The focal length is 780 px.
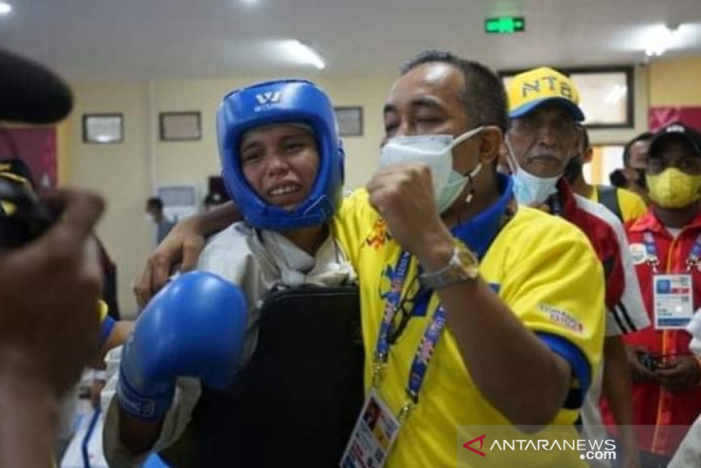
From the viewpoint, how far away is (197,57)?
8445 millimetres

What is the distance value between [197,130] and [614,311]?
328 inches

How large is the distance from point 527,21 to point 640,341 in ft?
16.6

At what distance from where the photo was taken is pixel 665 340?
99.4 inches

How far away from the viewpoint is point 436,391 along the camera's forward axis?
1.22 meters

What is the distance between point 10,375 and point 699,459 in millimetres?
1206

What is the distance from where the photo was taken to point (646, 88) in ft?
29.8

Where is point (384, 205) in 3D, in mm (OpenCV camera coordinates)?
(48, -41, 1101)

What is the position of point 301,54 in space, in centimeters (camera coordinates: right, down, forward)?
(-52, -192, 834)

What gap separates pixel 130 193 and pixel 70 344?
9587 millimetres

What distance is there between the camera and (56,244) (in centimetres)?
59

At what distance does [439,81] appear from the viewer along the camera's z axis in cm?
137

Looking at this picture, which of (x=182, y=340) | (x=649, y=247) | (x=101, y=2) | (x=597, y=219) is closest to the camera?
(x=182, y=340)

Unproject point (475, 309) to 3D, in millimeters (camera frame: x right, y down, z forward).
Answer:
(171, 103, 1067)

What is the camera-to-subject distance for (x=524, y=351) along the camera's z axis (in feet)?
3.52

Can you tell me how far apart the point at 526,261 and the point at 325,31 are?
643 centimetres

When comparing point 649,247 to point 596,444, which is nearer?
point 596,444

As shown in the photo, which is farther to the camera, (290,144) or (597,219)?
(597,219)

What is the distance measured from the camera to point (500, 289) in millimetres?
1227

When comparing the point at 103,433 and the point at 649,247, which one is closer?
the point at 103,433

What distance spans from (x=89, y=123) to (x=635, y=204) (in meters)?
8.23

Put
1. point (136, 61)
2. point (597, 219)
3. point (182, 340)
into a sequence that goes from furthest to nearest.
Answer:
1. point (136, 61)
2. point (597, 219)
3. point (182, 340)

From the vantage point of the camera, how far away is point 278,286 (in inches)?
53.1
